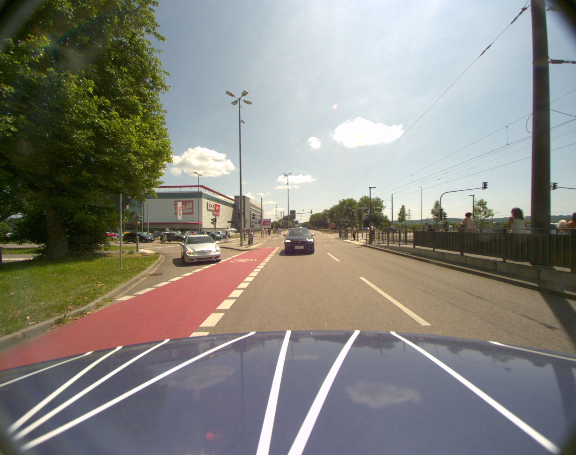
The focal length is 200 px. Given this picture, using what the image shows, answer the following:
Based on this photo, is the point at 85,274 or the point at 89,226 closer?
the point at 85,274

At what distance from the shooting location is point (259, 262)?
1034 centimetres

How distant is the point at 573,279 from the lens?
425 centimetres

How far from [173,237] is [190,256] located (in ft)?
82.0

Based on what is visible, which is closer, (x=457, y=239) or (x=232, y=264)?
(x=457, y=239)

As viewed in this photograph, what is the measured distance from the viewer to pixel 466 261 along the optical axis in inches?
272

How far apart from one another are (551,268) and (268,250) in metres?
13.8

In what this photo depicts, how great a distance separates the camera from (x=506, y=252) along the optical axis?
18.5 feet

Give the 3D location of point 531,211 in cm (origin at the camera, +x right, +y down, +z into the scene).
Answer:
(631, -47, 527)

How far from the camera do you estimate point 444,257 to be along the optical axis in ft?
26.1

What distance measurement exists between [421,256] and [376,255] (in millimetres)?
2516

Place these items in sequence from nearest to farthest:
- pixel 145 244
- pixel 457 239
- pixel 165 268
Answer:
1. pixel 457 239
2. pixel 165 268
3. pixel 145 244

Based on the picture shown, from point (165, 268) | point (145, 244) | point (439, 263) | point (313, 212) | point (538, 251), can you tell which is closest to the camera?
point (538, 251)

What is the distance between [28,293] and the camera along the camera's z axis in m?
5.07

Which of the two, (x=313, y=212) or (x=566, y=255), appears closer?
(x=566, y=255)

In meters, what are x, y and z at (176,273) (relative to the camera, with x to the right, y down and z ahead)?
(-4.63, 1.80, 8.30)

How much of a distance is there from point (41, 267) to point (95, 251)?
2.66 metres

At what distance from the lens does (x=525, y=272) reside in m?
5.20

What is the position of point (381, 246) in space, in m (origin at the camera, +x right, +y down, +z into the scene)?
(6.44, 1.20, 14.18)

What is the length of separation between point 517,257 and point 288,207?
42.2 meters

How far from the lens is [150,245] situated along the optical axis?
26.4m

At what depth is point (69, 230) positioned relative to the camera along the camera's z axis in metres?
10.7

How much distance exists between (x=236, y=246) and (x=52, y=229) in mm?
12726
